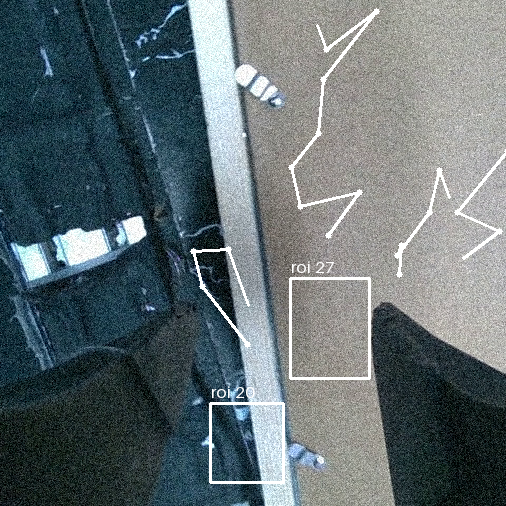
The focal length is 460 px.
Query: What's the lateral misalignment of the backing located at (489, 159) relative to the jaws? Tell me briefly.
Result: Estimate: 98 mm to the right.
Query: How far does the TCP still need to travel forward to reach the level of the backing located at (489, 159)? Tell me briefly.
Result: About 93 mm, forward only.
